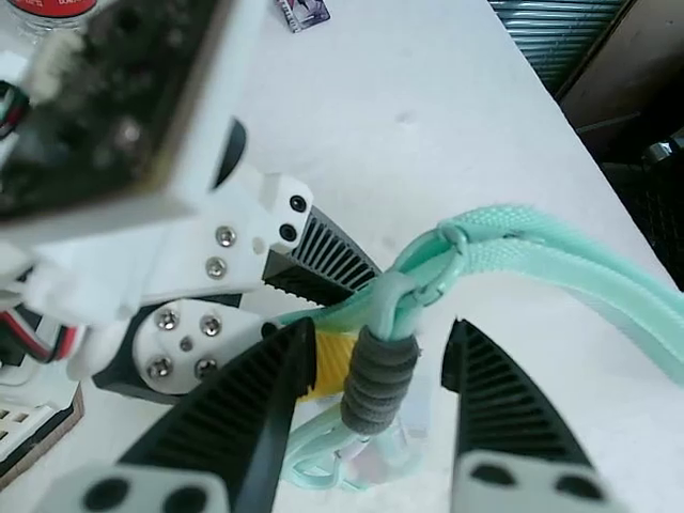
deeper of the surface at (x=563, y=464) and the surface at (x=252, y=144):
surface at (x=252, y=144)
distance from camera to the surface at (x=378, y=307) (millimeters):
133
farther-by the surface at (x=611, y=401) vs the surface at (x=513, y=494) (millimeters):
329
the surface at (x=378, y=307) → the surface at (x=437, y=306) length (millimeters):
257
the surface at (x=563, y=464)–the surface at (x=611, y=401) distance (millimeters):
379
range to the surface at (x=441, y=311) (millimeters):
381
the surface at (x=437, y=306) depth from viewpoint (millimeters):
382
